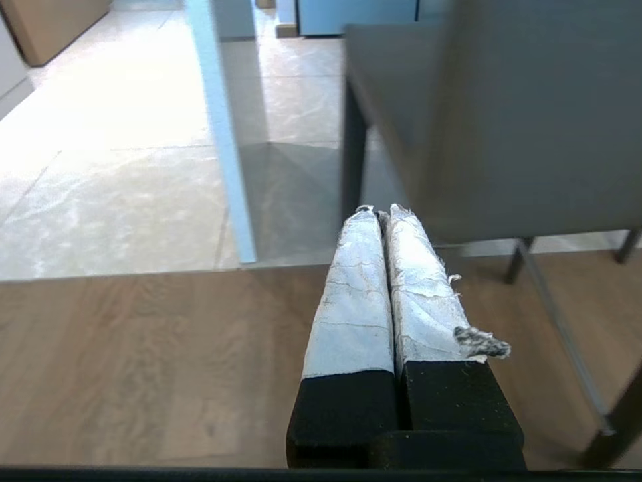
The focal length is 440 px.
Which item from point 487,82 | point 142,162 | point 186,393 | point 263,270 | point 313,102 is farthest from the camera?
point 313,102

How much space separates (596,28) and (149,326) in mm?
952

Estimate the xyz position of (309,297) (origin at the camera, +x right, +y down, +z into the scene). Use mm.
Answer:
(-27, 130, 1010)

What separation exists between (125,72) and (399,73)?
194.4cm

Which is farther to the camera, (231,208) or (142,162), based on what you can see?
(142,162)

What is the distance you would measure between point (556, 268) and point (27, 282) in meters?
1.303

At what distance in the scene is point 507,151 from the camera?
27.6 cm

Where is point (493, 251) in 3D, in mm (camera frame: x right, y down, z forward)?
(449, 26, 1110)

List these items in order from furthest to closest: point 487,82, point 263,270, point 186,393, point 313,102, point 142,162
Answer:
point 313,102 > point 142,162 > point 263,270 > point 186,393 > point 487,82

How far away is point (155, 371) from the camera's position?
34.74 inches

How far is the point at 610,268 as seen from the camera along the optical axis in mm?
1051

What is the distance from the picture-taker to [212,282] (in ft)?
3.457

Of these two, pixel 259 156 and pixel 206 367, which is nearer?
pixel 206 367

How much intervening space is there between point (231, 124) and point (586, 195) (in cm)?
68.2

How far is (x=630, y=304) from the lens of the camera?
3.166 ft

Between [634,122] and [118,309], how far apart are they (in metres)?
1.012

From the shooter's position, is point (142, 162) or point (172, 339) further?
point (142, 162)

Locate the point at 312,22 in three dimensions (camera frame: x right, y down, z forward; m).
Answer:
(-0.044, -1.188, 2.359)

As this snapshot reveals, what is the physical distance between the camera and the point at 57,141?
1.585 meters

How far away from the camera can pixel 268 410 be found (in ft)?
2.667

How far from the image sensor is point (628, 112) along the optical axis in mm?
262

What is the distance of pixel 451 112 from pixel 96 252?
1.105 meters

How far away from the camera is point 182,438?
2.568ft
